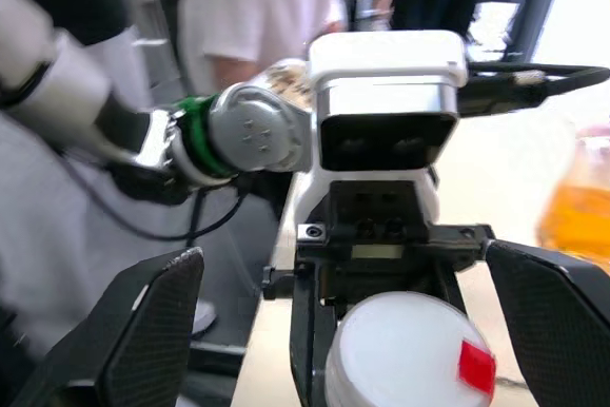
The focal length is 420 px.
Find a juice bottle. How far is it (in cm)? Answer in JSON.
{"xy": [396, 393], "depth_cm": 8.4}
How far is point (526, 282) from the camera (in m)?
0.09
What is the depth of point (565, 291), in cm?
7.2
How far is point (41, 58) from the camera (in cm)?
24.2
